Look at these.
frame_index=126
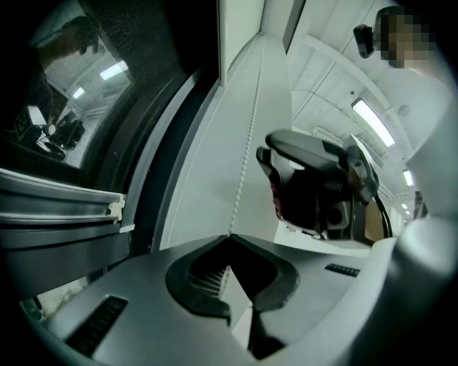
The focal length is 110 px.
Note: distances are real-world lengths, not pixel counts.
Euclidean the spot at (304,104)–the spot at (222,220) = 218.7 centimetres
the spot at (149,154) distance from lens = 15.8 centimetres
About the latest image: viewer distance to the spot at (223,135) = 24.3 centimetres
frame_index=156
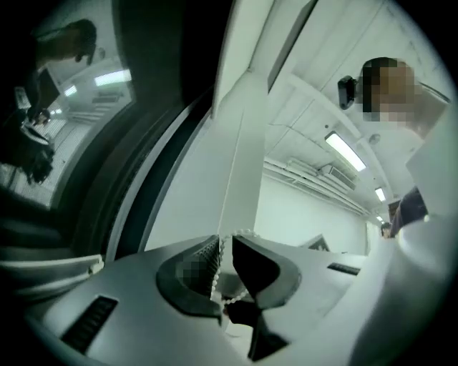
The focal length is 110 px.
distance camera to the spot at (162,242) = 20.0 centimetres
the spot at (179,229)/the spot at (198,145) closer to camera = The spot at (179,229)
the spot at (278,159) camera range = 225.2 centimetres
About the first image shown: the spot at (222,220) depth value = 21.3 centimetres
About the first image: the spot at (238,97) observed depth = 26.7 centimetres
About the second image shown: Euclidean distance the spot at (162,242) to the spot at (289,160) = 252.4 centimetres
